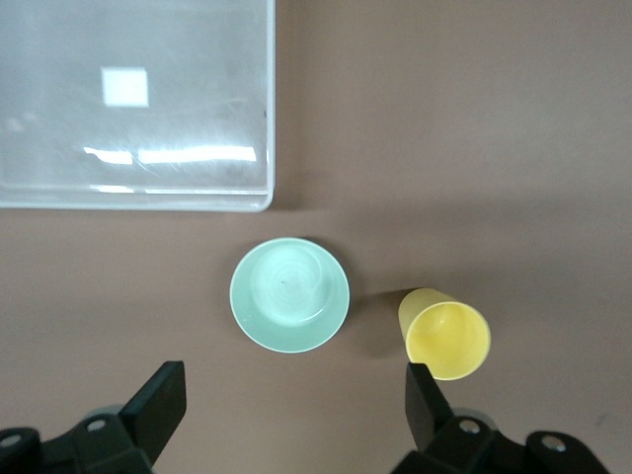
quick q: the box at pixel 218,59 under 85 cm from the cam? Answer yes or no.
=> yes
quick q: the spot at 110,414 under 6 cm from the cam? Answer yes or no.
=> no
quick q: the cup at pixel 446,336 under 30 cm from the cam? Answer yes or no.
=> no
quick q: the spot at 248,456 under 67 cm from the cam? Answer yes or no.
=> yes
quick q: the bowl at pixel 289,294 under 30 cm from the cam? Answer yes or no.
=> no
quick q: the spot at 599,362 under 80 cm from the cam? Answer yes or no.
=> yes
